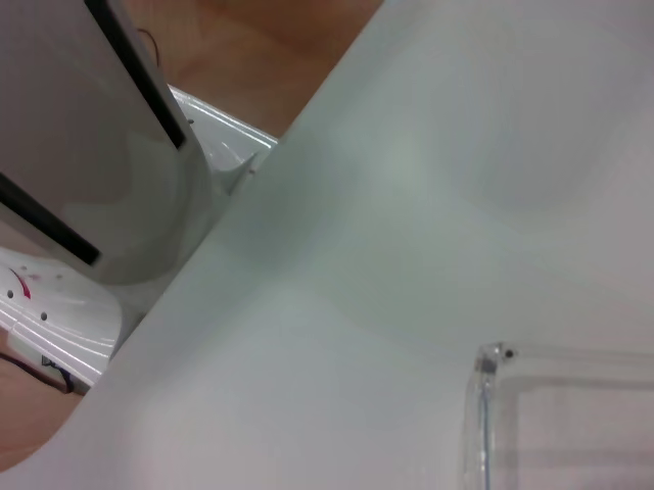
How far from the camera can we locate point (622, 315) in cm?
24.2

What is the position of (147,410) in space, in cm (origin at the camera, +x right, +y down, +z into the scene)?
(-7.2, 6.3, 24.0)

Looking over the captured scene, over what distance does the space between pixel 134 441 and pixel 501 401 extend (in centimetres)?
13.9

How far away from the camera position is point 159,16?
1.01 meters

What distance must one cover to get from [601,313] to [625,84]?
105 mm

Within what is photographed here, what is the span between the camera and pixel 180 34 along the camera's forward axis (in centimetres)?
100.4

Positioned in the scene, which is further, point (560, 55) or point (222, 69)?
point (222, 69)

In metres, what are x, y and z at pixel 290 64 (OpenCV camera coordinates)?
(-0.068, -0.287, 0.971)

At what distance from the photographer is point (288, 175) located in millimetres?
267

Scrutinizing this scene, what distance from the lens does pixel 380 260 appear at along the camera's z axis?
0.25 meters

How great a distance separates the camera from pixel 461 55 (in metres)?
0.28

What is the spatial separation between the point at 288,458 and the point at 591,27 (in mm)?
229

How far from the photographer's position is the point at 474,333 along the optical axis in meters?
0.24

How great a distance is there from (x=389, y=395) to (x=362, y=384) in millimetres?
11

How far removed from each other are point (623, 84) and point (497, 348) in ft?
0.43

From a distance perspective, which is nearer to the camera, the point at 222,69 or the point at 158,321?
the point at 158,321

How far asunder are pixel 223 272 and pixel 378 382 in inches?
3.04

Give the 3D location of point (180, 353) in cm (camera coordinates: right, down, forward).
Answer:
(-6.1, 4.2, 24.6)

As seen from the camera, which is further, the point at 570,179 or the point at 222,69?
the point at 222,69

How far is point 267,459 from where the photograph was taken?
0.762ft

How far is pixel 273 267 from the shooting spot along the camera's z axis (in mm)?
254
